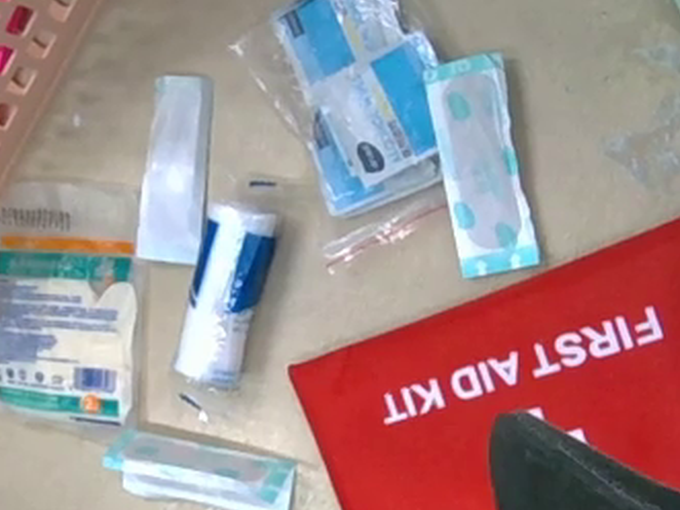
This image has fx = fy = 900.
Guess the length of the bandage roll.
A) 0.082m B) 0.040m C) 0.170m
A

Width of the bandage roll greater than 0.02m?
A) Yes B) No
A

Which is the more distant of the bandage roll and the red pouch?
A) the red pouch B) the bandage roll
B

